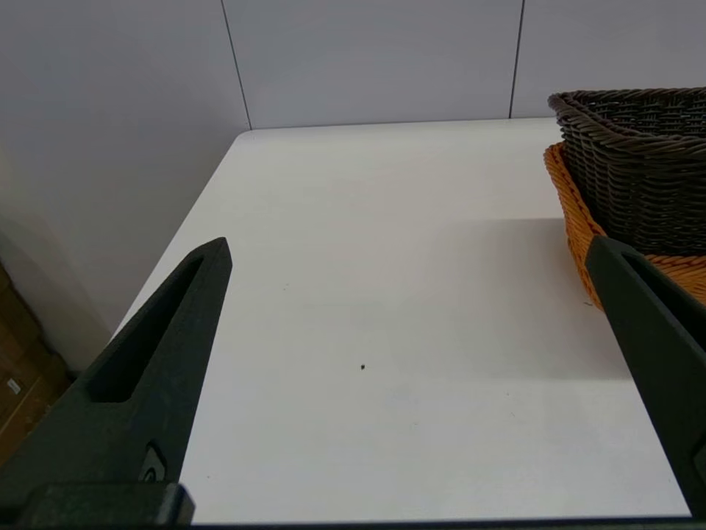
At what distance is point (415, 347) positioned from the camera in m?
0.379

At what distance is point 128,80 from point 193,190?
0.193m

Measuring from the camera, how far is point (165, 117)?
2.471ft

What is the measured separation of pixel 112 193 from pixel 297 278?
559mm

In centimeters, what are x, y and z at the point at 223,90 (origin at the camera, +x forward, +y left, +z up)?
(71.9, 19.2, 25.9)

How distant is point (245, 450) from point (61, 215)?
2.514 ft

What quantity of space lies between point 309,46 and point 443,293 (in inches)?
17.12

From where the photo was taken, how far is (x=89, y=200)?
86.9 cm

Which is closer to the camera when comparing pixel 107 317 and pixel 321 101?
pixel 321 101

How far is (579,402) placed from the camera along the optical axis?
12.80 inches

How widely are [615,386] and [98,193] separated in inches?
33.54

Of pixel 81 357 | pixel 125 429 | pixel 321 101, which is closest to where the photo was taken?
pixel 125 429

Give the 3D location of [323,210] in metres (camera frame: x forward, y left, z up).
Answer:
(0.549, 0.032, 0.063)

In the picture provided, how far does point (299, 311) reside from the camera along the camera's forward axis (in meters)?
0.422

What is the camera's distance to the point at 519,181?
56.5 cm

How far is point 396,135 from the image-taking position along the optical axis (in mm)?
690

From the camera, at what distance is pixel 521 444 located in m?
0.305

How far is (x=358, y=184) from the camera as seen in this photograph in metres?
0.589

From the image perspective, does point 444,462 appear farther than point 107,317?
No

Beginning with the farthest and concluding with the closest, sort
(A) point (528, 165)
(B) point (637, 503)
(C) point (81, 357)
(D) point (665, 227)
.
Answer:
(C) point (81, 357) > (A) point (528, 165) > (D) point (665, 227) > (B) point (637, 503)

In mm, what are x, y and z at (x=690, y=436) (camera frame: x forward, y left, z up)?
(78, -59, -30)

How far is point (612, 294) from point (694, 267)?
260 millimetres

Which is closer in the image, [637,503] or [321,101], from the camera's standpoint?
[637,503]
